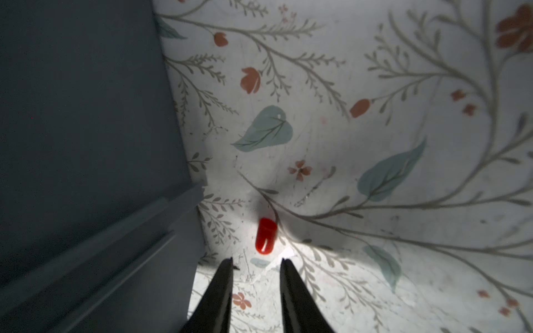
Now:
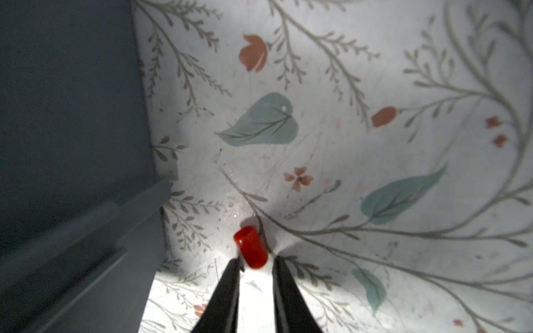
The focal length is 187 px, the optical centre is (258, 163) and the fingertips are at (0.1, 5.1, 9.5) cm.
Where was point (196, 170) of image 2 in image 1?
[220, 175]
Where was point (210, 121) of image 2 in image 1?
[226, 136]
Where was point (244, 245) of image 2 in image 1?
[265, 234]
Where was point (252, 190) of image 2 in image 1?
[265, 186]
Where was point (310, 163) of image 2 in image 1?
[307, 156]
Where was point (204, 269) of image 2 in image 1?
[236, 259]
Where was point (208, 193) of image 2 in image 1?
[231, 193]
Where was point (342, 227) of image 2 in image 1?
[345, 208]
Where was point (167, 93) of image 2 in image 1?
[194, 120]
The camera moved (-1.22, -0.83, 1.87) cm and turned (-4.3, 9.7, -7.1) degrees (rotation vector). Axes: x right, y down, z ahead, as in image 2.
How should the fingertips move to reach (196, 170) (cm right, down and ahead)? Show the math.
Match in image 1: (220, 175)
Lens distortion: small
Without the rotation = (220, 175) rotated by (4.3, -9.7, 7.1) degrees = (185, 154)
Shift in y = 154 − 170 = -16 px
Pixels from centre = 154 − 163 = -9 px
Depth = (focal length × move down − pixels from centre × move ahead) / shift = (187 × (-0.83) − (-9) × 1.87) / (-16) = (-155.21 − (-16.83)) / (-16) = -138.38 / (-16) = 8.6 cm
Right of the camera = (x − centre x) × depth / focal length = (196 − 258) × 8.6 / 187 = -2.9 cm
Down from the camera = (y − centre y) × depth / focal length = (170 − 163) × 8.6 / 187 = 0.3 cm
Offset = (right, down, depth) − fingertips = (-2.9, 0.3, 8.6) − (0.1, 5.1, 9.5) = (-3.0, -4.8, -0.9) cm
Between the fingers? no
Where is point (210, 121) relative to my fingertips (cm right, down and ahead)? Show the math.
Match in image 1: (226, 136)
Lens distortion: small
Without the rotation = (226, 136) rotated by (4.3, -9.7, 7.1) degrees = (196, 114)
Shift in x = 196 − 210 = -14 px
Pixels from centre = 196 − 258 = -62 px
Depth = (focal length × move right − pixels from centre × move ahead) / shift = (187 × (-1.22) − (-62) × 1.87) / (-14) = (-228.14 − (-115.94)) / (-14) = -112.2 / (-14) = 8.0 cm
Right of the camera = (x − centre x) × depth / focal length = (210 − 258) × 8.0 / 187 = -2.1 cm
Down from the camera = (y − centre y) × depth / focal length = (121 − 163) × 8.0 / 187 = -1.8 cm
Offset = (right, down, depth) − fingertips = (-2.1, -1.8, 8.0) − (0.1, 5.1, 9.5) = (-2.2, -6.9, -1.5) cm
Between the fingers? no
